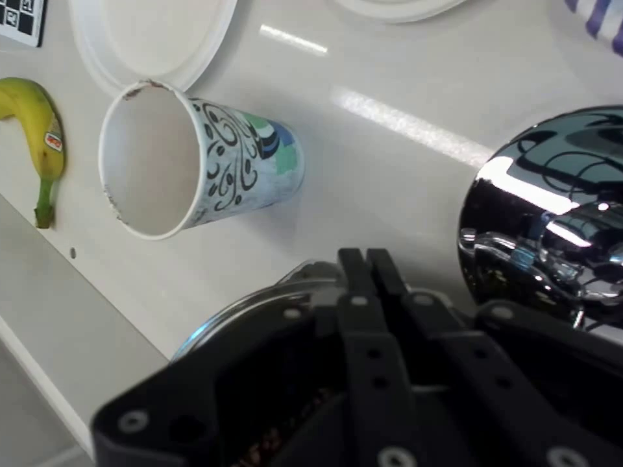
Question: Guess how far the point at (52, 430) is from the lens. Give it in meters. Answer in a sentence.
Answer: The point at (52, 430) appears at a camera distance of 0.33 metres.

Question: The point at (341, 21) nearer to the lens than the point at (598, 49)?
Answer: no

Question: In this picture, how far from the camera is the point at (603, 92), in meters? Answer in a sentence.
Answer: The image puts the point at (603, 92) at a depth of 0.24 metres.

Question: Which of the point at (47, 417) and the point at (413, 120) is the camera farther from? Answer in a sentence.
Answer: Depth comparison of the point at (47, 417) and the point at (413, 120): the farther is the point at (47, 417).

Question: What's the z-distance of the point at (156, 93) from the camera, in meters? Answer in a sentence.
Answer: The point at (156, 93) is at a depth of 0.25 metres.

